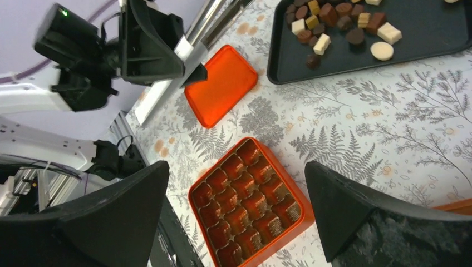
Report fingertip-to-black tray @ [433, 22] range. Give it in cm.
44.9 cm
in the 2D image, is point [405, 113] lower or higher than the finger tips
Higher
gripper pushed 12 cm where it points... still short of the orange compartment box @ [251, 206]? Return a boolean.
False
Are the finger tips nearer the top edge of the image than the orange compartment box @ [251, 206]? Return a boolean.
True
